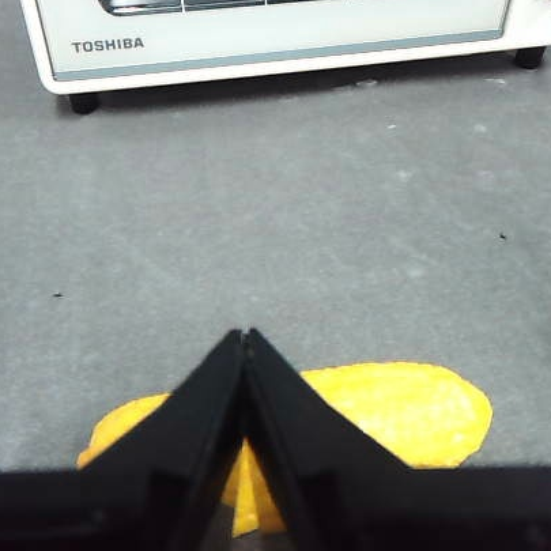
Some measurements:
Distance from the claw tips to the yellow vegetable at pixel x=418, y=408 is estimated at 94 mm.
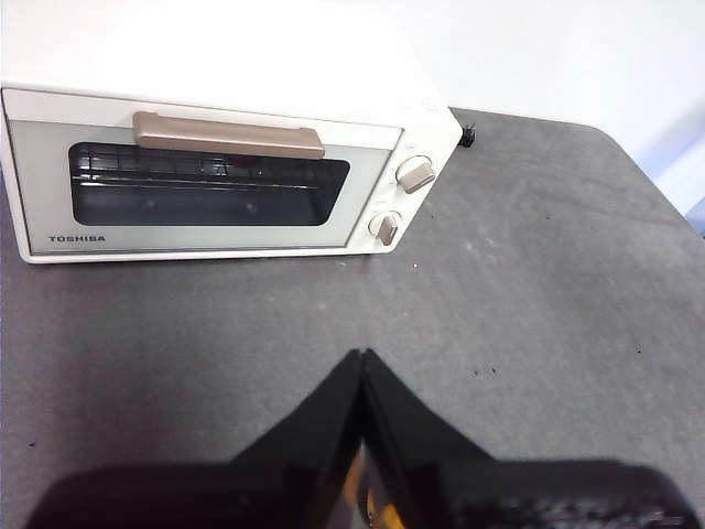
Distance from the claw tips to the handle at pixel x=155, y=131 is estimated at 275 mm.
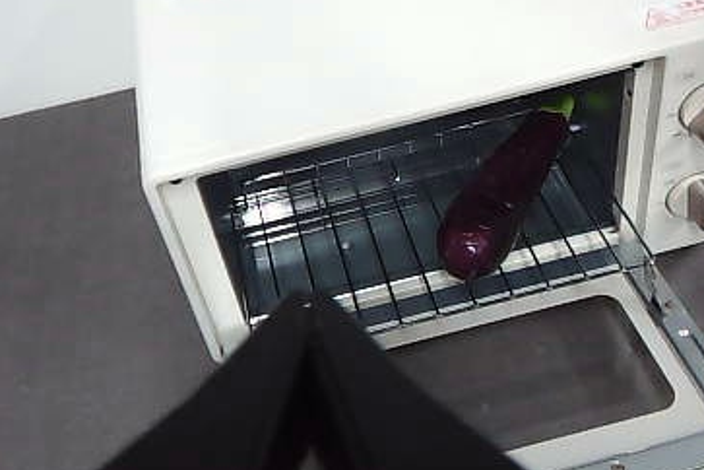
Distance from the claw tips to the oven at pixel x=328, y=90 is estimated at 388 mm.
